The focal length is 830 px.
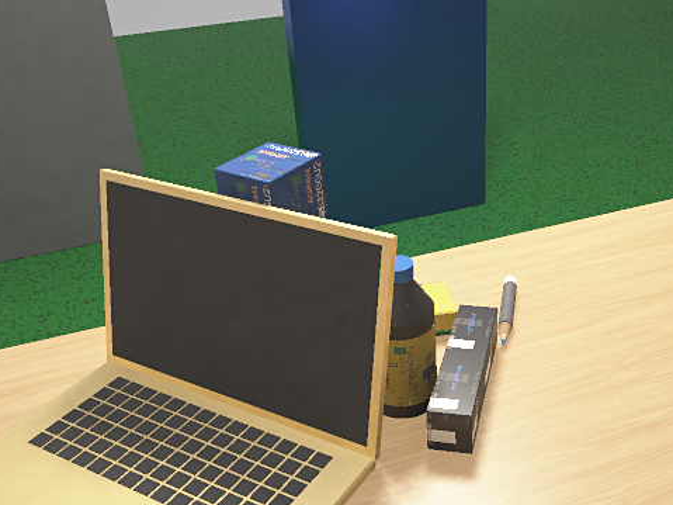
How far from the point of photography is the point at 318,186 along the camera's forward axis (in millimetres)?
790

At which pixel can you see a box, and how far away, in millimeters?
(462, 380), 752 millimeters

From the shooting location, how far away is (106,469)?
742 mm

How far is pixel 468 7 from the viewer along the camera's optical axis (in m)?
2.379

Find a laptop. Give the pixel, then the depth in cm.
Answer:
(197, 414), 79.8 cm

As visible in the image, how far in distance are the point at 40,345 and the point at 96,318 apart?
134.5 centimetres

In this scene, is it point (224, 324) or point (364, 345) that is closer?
point (364, 345)

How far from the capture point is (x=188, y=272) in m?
0.796

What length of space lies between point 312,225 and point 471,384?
0.206m

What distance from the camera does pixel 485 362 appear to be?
77.8 cm

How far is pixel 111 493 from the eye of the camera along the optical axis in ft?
2.344

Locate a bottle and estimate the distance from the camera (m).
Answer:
(409, 346), 0.742 m

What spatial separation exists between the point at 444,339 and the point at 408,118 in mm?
1661

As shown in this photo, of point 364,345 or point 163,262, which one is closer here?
point 364,345

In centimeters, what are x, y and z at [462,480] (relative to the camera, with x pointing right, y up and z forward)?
(10.9, -19.7, 70.1)

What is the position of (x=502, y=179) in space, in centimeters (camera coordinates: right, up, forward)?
(57.6, 25.5, 285.3)

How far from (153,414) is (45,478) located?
11.0cm

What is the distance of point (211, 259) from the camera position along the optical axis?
77.7 centimetres

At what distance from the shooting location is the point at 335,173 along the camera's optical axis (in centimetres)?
248.3

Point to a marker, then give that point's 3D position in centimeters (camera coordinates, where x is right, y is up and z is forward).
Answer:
(507,307), at (19.1, -6.1, 90.7)
